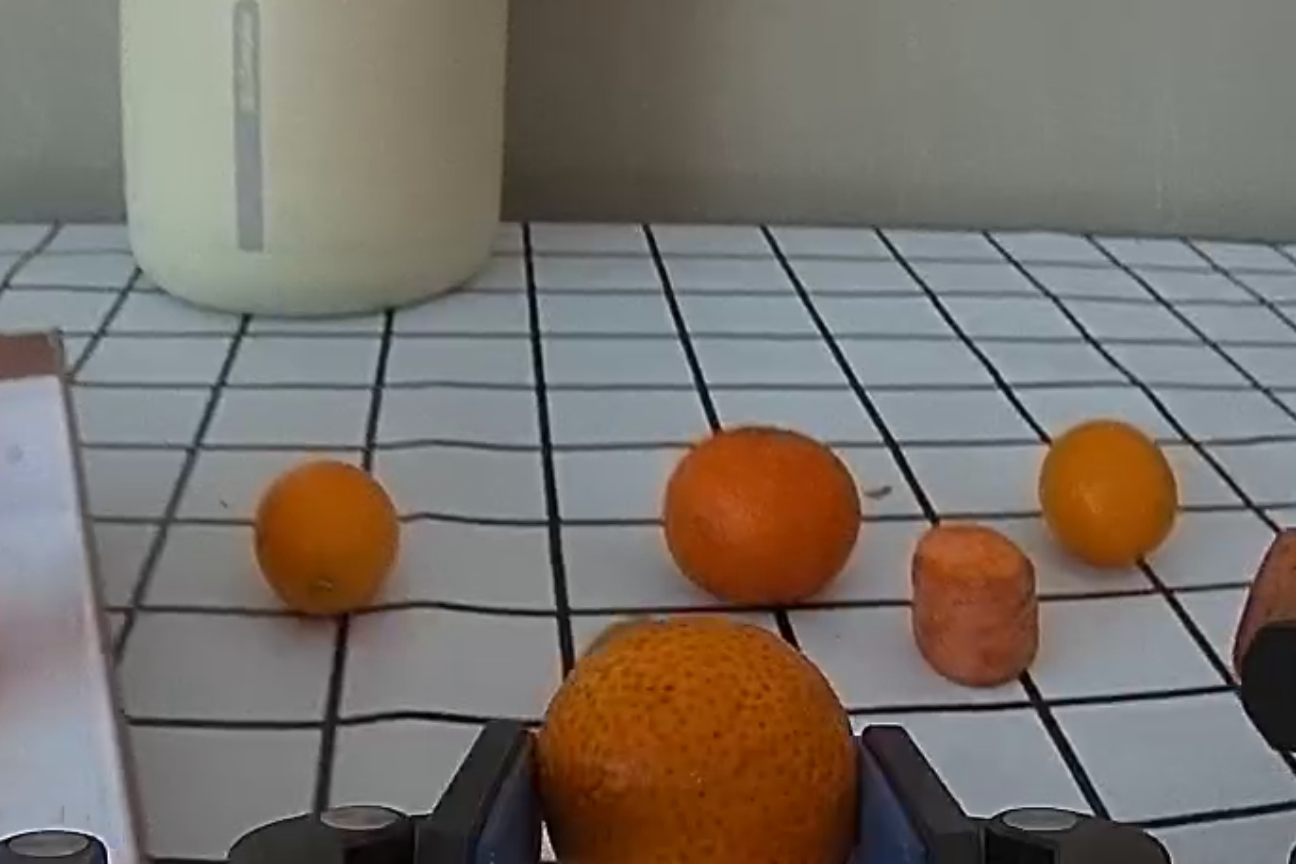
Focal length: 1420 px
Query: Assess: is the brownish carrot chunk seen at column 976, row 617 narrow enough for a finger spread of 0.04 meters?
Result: yes
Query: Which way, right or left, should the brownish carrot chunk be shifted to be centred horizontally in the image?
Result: left
